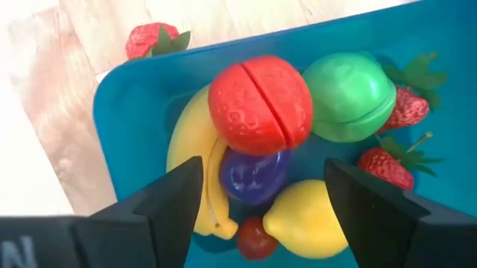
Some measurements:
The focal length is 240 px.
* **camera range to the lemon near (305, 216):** 4.9 inches
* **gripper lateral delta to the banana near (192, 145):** left: 1.3 inches
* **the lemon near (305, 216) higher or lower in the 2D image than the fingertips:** lower
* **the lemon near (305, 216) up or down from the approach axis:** down
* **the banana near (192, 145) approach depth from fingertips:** 0.7 inches
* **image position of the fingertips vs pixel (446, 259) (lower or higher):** higher
